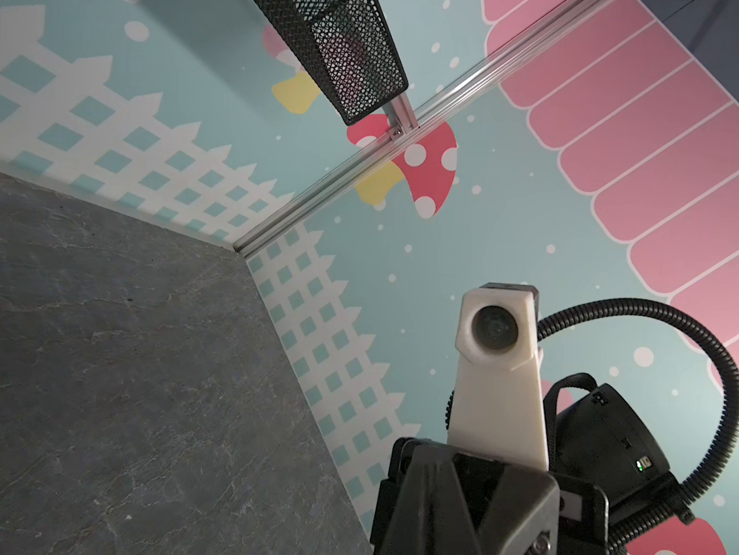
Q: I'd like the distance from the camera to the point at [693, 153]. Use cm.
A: Roughly 54.4 cm.
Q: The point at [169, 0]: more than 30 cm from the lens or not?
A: Yes.
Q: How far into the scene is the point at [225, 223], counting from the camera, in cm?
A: Roughly 75.7 cm.
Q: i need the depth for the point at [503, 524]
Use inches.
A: Roughly 4.2 in.
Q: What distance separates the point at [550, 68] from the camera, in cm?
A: Roughly 66.5 cm.
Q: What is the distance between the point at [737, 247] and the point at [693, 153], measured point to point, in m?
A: Roughly 0.169 m.
